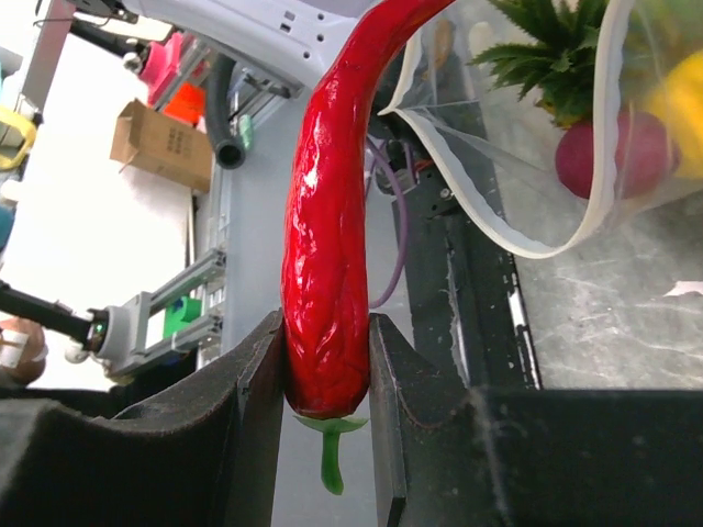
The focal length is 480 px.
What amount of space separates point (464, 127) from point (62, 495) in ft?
1.679

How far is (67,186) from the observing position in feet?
8.484

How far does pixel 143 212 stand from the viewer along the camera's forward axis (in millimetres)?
2803

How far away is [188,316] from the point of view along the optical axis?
2.830ft

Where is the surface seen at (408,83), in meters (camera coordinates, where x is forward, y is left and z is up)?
(0.415, -0.049, 0.157)

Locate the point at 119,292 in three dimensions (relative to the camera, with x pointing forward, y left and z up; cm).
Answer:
(257.3, 126.1, -15.8)

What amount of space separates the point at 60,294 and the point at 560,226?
2.571 meters

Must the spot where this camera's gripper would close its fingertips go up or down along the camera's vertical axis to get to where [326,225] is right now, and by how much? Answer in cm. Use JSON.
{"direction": "up", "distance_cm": 2.8}

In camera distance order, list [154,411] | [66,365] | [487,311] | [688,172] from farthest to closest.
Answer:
[66,365] → [487,311] → [688,172] → [154,411]

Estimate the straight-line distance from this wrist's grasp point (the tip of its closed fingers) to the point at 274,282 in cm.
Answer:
56.4

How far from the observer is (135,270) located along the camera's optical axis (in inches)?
105.23

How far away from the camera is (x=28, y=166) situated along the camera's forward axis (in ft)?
8.225

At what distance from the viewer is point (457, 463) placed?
0.128 ft

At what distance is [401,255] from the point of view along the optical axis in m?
0.513

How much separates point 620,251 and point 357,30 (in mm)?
297

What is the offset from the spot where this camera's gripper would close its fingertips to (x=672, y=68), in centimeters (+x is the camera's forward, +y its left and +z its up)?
(10.8, -18.1, 12.4)

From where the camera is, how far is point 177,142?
2.794 meters

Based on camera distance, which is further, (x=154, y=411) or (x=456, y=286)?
(x=456, y=286)

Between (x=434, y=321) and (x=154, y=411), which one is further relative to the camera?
(x=434, y=321)

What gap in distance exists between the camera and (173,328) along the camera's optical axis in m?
0.918

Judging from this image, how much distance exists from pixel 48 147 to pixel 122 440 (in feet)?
10.224

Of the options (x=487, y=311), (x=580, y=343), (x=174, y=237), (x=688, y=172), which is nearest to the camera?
(x=688, y=172)

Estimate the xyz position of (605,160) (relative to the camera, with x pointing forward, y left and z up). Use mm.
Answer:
(192, -103, 42)

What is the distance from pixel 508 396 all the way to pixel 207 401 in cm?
5.6

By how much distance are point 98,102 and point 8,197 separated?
0.790m

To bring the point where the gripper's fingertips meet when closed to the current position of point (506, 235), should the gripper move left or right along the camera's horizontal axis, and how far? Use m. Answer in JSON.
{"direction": "right", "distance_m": 0.087}

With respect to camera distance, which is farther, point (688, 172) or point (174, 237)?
point (174, 237)
